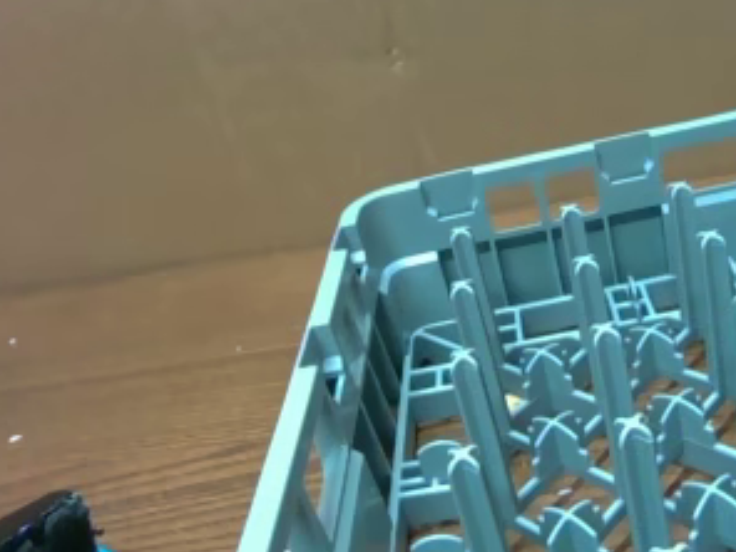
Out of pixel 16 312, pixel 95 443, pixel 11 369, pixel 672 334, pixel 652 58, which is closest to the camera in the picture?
pixel 672 334

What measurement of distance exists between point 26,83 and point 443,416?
460mm

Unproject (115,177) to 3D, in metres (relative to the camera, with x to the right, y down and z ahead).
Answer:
(-0.204, -0.082, 0.696)

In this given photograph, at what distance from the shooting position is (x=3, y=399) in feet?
1.945

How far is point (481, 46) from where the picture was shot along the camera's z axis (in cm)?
56.9

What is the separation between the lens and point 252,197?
2.216ft

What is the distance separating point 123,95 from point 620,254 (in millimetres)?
417

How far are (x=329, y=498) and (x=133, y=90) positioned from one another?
1.516 feet

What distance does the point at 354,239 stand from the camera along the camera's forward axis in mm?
413

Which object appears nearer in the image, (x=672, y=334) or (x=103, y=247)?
(x=672, y=334)

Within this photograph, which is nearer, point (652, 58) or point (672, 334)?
point (672, 334)

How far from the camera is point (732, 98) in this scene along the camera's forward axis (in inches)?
21.46

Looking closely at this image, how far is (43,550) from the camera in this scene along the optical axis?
3.57 inches

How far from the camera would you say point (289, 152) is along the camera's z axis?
25.47 inches

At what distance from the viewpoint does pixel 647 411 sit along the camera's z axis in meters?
0.366

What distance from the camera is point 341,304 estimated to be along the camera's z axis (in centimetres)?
35.4

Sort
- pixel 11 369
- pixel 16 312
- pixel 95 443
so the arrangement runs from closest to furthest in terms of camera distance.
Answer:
pixel 95 443
pixel 11 369
pixel 16 312

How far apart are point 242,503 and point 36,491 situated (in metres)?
0.138

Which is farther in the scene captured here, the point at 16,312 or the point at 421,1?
the point at 16,312

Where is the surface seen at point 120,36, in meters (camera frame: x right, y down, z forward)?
(-0.183, -0.182, 0.630)

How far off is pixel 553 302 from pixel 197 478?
21.2cm

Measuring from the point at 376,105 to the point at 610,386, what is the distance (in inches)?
14.98

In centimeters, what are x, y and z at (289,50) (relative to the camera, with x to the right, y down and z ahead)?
(-5.6, -16.7, 60.5)
